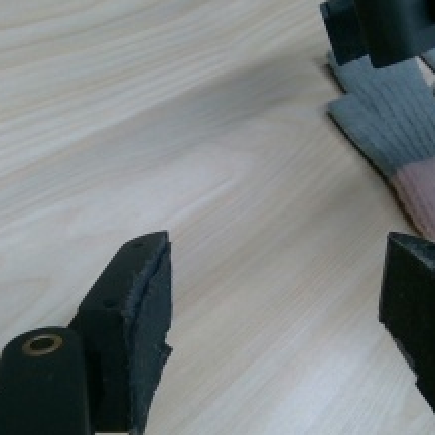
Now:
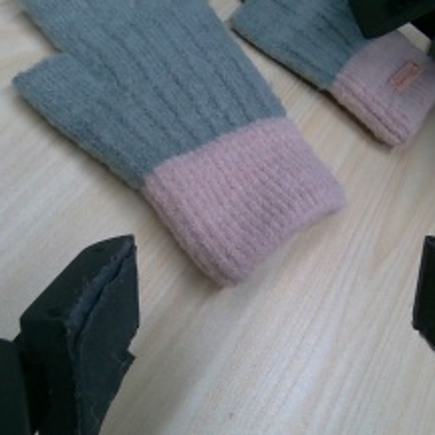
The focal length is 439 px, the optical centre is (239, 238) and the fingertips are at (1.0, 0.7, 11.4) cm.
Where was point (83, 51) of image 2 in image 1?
[360, 94]
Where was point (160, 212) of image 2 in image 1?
[400, 191]
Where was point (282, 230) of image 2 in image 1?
out of view
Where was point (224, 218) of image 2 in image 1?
out of view
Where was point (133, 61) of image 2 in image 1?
[387, 104]
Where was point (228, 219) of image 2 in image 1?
out of view
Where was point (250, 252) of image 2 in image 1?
out of view
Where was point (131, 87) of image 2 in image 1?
[386, 119]
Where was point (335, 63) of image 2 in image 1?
out of view
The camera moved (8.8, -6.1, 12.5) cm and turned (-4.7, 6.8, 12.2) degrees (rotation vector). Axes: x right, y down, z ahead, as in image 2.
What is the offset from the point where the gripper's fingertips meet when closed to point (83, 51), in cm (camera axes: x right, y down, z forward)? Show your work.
In image 1: (360, 94)
Lens distortion: small
Without the rotation = (360, 94) rotated by (4.7, -6.8, -12.2) degrees = (272, 39)
Shift in x = 272 − 83 = 189 px
Pixels from centre = 272 − 239 = 33 px
Depth = (focal length × move right − pixels from centre × move ahead) ÷ shift = (439 × 8.8 − 33 × 12.5) ÷ 189 = (3863.2 − 412.5) ÷ 189 = 3450.7 ÷ 189 = 18.3 cm
Right of the camera = (x − centre x) × depth ÷ focal length = (83 − 239) × 18.3 ÷ 439 = -6.5 cm
Down from the camera = (y − centre y) × depth ÷ focal length = (51 − 238) × 18.3 ÷ 439 = -7.8 cm
Offset = (right, down, depth) − fingertips = (-6.5, -7.8, 18.3) − (1.0, 0.7, 11.4) = (-7.5, -8.5, 6.9) cm
Between the fingers? no
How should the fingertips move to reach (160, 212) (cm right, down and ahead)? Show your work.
In image 1: (400, 191)
Lens distortion: small
Without the rotation = (400, 191) rotated by (4.7, -6.8, -12.2) degrees = (328, 130)
Shift in x = 328 − 160 = 168 px
Pixels from centre = 328 − 239 = 89 px
Depth = (focal length × move right − pixels from centre × move ahead) ÷ shift = (439 × 8.8 − 89 × 12.5) ÷ 168 = (3863.2 − 1112.5) ÷ 168 = 2750.7 ÷ 168 = 16.4 cm
Right of the camera = (x − centre x) × depth ÷ focal length = (160 − 239) × 16.4 ÷ 439 = -3.0 cm
Down from the camera = (y − centre y) × depth ÷ focal length = (212 − 238) × 16.4 ÷ 439 = -1.0 cm
Offset = (right, down, depth) − fingertips = (-3.0, -1.0, 16.4) − (1.0, 0.7, 11.4) = (-4.0, -1.7, 5.0) cm
Between the fingers? no
